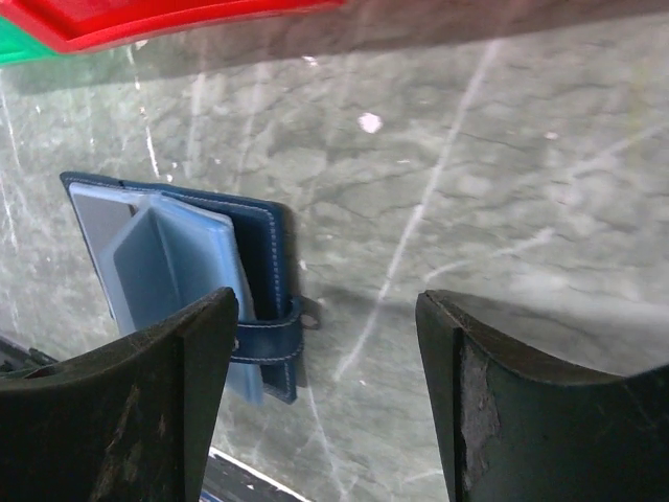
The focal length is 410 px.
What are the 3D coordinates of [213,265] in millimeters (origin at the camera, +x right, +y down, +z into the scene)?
(-55, 7, 176)

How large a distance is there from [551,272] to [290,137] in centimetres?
10.2

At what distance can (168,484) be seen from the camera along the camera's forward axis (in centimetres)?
9.5

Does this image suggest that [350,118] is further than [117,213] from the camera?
No

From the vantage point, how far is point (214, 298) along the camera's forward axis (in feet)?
0.428

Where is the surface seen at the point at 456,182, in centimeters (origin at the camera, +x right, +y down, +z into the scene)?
(3.6, -2.1, 13.1)

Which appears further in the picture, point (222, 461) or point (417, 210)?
point (222, 461)

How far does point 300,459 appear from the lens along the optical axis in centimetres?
23.9

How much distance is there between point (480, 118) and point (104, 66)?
0.175 meters

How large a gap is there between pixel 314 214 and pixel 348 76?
2.12 inches

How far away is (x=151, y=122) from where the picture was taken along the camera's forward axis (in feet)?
0.625

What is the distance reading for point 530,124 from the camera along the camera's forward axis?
11.4 cm

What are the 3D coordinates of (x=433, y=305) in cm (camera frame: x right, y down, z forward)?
(2.9, 1.9, 13.2)

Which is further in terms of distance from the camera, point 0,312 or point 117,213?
point 0,312

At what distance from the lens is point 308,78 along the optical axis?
14.2 centimetres

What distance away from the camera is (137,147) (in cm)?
20.2

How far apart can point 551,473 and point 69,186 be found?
26.7 cm

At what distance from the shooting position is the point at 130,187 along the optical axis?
0.212 m

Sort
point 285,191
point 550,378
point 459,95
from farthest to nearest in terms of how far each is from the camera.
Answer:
point 285,191, point 459,95, point 550,378

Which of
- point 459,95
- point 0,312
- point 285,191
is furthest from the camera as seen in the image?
point 0,312

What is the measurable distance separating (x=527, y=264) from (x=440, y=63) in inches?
2.64

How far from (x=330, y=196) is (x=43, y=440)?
11.8 centimetres

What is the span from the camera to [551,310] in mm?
132
